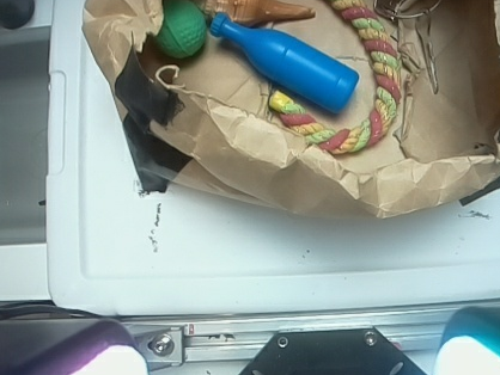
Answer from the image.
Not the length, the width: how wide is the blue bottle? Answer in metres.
0.03 m
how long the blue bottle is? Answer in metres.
0.11 m
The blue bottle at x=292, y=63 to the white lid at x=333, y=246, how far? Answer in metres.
0.13 m
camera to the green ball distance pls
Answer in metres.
0.27 m
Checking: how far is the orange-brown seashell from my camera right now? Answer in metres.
0.28 m
